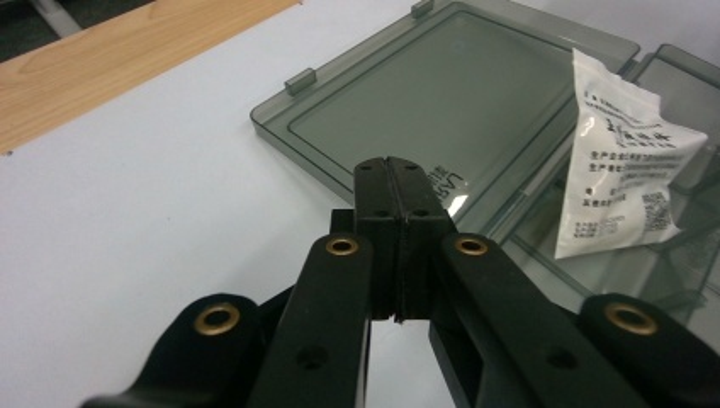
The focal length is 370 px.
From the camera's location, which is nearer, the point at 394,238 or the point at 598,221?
the point at 394,238

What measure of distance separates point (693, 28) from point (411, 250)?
369 millimetres

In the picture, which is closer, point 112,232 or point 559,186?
point 112,232

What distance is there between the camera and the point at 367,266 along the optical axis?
0.072 metres

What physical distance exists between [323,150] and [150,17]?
0.639ft

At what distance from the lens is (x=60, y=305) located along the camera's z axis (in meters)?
0.154

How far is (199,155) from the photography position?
19.7cm

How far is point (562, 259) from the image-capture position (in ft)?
0.598

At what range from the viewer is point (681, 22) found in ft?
0.990

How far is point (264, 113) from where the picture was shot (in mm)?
215

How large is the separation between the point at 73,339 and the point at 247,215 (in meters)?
0.085

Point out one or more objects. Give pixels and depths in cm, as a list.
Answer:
- lid [442, 109]: 22.8 cm
- packet [624, 160]: 15.9 cm

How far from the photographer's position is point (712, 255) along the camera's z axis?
7.45 inches

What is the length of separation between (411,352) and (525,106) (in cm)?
17.1

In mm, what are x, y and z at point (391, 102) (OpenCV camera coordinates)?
(19, -63, 227)

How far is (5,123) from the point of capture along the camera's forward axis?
0.220m

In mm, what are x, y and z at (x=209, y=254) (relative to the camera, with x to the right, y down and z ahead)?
(-70, 23, 170)

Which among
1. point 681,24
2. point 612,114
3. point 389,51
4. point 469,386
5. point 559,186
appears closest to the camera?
point 469,386
